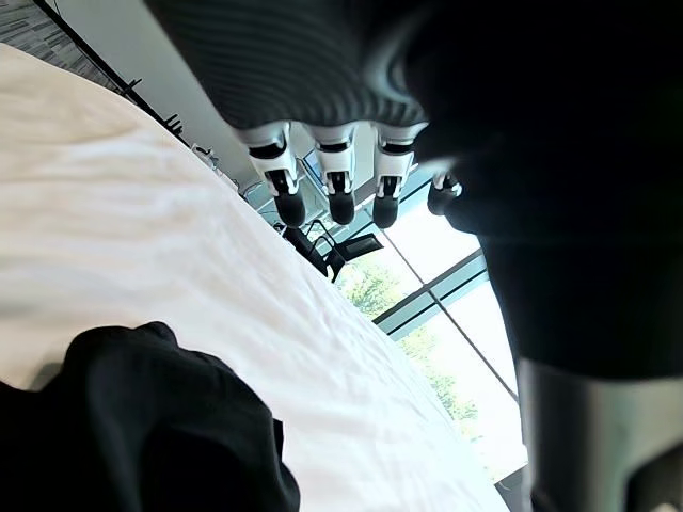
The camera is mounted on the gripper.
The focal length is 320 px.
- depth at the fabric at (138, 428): 9.7 centimeters
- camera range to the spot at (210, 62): 7.1 centimeters
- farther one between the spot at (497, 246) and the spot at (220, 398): the spot at (220, 398)
